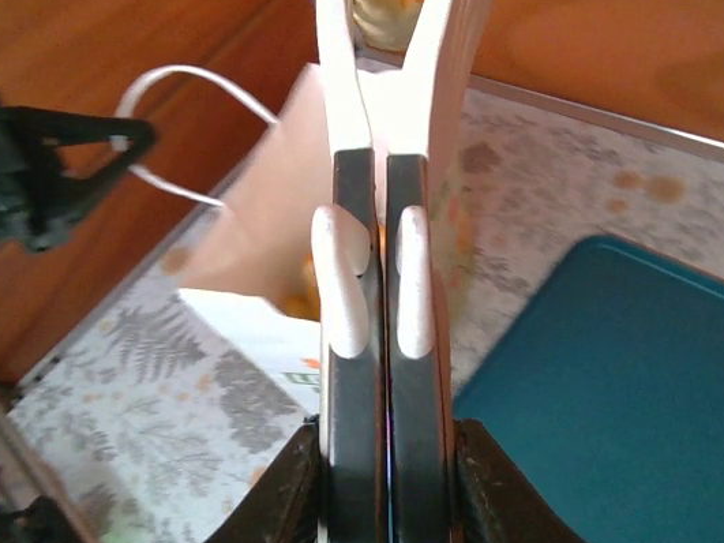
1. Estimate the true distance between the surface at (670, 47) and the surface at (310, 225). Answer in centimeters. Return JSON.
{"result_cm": 44.3}
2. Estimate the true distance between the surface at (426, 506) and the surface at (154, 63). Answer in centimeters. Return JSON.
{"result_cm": 72.5}
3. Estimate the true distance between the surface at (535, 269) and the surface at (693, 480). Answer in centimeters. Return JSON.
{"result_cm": 23.8}
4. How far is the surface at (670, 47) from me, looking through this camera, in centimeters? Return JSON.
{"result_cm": 55.6}
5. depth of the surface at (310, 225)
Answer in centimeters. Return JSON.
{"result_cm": 43.3}
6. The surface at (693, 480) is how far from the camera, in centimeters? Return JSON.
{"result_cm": 41.2}
